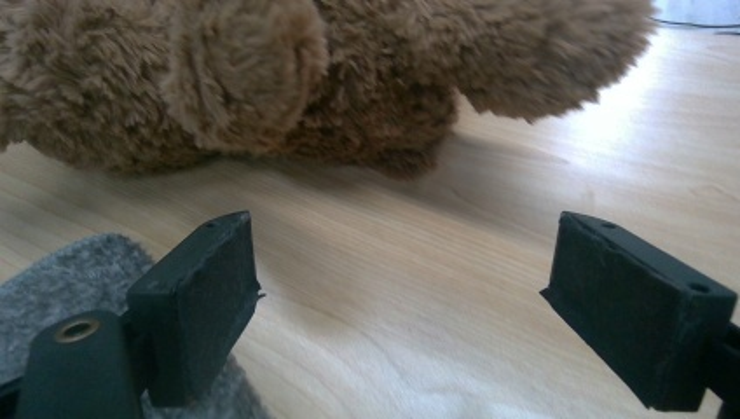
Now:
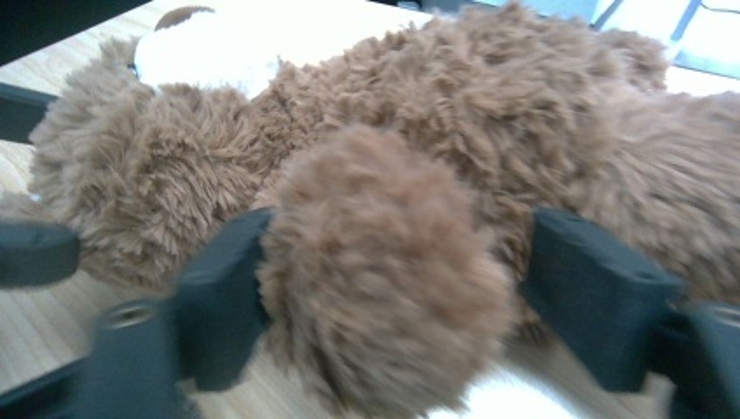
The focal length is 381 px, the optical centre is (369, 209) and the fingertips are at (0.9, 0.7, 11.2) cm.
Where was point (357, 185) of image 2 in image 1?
out of view
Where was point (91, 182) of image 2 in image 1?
[36, 37]
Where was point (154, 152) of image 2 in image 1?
[87, 14]
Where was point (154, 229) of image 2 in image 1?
[93, 78]
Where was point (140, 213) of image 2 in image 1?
[79, 66]
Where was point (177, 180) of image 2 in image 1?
[108, 37]
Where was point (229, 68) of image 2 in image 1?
out of view
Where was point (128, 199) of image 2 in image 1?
[68, 52]
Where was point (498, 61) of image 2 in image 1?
out of view
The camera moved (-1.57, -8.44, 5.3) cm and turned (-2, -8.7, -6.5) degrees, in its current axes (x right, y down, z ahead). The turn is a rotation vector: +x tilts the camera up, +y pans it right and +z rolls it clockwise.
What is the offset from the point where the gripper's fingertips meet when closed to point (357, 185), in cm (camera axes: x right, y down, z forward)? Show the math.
Match in image 1: out of view, so can't triangulate
Depth ≈ 7.4 cm
Right of the camera = (x − centre x) × depth ÷ focal length = (357 − 369) × 7.4 ÷ 381 = -0.2 cm
Down from the camera = (y − centre y) × depth ÷ focal length = (185 − 209) × 7.4 ÷ 381 = -0.5 cm
Offset = (right, down, depth) − fingertips = (-0.2, -0.5, 7.4) − (0.9, 0.7, 11.2) = (-1.1, -1.2, -3.8) cm
Would closing now pinch that exact spot? no
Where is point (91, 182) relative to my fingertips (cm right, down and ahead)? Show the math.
Match in image 1: (36, 37)
Lens distortion: small
Without the rotation = (36, 37) rotated by (2, 8.7, 6.5) degrees = (142, 9)
Shift in y = 9 − 182 = -173 px
Pixels from centre = 9 − 209 = -200 px
Depth = (focal length × move down − pixels from centre × move ahead) ÷ shift = (381 × (-8.44) − (-200) × 5.3) ÷ (-173) = (-3215.64 − (-1060)) ÷ (-173) = -2155.64 ÷ (-173) = 12.5 cm
Right of the camera = (x − centre x) × depth ÷ focal length = (91 − 369) × 12.5 ÷ 381 = -9.1 cm
Down from the camera = (y − centre y) × depth ÷ focal length = (182 − 209) × 12.5 ÷ 381 = -0.9 cm
Offset = (right, down, depth) − fingertips = (-9.1, -0.9, 12.5) − (0.9, 0.7, 11.2) = (-10.0, -1.6, 1.3) cm
Would closing now pinch that exact spot? no
